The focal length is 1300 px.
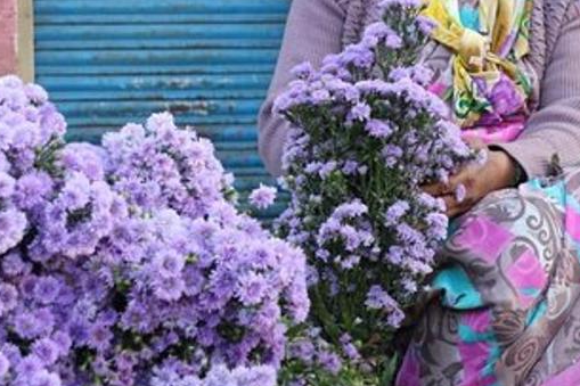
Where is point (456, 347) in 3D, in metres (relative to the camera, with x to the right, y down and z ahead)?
(0.33, 0.31, 2.55)

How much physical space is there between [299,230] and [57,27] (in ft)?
11.0

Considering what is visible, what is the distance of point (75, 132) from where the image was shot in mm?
5467

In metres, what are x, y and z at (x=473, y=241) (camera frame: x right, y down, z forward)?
(0.35, 0.10, 2.49)

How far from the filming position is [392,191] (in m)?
2.24

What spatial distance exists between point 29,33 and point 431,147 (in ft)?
11.2

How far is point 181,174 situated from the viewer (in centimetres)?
200

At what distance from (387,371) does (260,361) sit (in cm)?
80

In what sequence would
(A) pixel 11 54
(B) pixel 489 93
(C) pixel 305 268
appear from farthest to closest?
(A) pixel 11 54 > (B) pixel 489 93 > (C) pixel 305 268

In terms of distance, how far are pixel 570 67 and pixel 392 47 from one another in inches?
31.1

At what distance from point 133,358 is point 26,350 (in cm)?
14

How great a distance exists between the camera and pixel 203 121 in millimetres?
5491

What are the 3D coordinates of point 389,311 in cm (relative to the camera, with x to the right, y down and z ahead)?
(18, 21, 230)

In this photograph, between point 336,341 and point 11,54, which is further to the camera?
point 11,54

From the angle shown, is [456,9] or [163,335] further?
[456,9]

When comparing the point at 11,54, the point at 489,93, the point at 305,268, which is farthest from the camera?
the point at 11,54

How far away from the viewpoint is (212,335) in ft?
5.83

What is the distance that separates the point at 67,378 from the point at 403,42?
88 cm

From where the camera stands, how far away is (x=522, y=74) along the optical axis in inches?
112

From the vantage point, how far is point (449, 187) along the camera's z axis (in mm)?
2529

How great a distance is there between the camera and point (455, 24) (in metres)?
2.81

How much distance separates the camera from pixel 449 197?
8.36ft

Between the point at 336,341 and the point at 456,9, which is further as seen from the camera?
the point at 456,9
